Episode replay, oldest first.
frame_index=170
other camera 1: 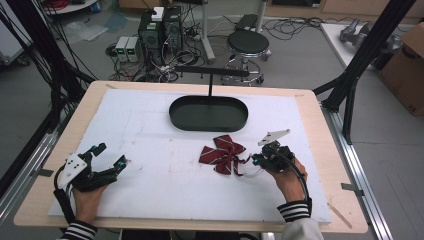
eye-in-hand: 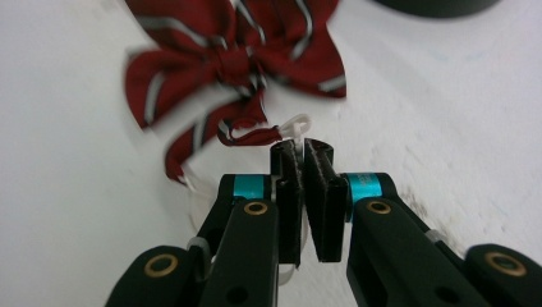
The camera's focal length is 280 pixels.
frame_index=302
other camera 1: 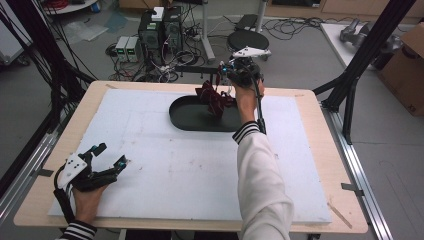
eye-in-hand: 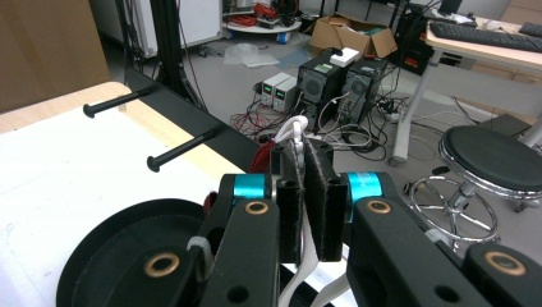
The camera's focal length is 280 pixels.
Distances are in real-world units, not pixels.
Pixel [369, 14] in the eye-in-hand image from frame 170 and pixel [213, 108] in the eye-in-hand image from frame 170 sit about 127 mm from each other.
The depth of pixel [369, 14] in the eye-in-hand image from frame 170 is 189 mm.
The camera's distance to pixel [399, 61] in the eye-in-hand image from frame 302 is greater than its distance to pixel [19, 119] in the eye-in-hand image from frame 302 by 1969 mm.
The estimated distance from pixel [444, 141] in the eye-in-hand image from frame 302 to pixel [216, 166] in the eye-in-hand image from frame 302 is 838 mm.
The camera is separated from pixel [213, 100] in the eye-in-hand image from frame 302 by 1782 mm.
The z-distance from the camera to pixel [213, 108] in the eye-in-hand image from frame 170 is 152 mm.
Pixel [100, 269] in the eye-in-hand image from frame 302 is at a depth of 275 mm.
